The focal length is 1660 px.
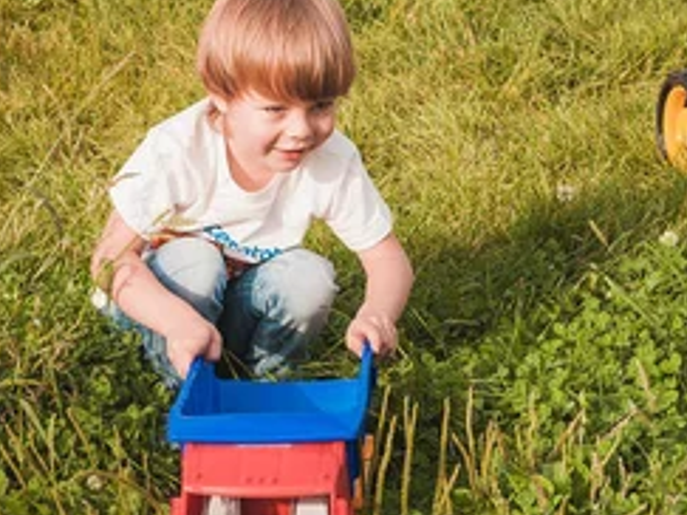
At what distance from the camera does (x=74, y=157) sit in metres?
4.81

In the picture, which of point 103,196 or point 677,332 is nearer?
point 677,332

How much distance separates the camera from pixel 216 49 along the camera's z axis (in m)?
3.41

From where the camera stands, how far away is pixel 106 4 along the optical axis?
564 centimetres

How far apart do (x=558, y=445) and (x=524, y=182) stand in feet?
4.51

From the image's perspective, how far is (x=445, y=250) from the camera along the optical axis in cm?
429

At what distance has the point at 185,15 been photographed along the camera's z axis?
560 centimetres

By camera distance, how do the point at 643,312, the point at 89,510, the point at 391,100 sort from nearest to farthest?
the point at 89,510, the point at 643,312, the point at 391,100

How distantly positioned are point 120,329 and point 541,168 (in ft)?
4.52

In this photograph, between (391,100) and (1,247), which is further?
(391,100)

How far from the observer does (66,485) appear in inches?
125

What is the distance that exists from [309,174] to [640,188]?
1.19 m

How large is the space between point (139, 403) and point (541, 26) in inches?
91.2

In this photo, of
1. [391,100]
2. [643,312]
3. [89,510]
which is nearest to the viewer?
[89,510]

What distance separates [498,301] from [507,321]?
125 mm

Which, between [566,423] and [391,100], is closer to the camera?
[566,423]

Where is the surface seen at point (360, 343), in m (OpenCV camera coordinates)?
(0.03, 0.17, 3.33)

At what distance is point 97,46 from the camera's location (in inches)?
214

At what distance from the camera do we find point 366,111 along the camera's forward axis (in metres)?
5.03

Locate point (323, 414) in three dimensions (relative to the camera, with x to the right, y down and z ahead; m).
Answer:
(-0.03, 0.28, 3.00)

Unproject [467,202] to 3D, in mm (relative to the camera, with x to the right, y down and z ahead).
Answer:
(332, -147, 4441)

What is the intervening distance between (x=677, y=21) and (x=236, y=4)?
2373 millimetres

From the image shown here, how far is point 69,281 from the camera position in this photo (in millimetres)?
3841
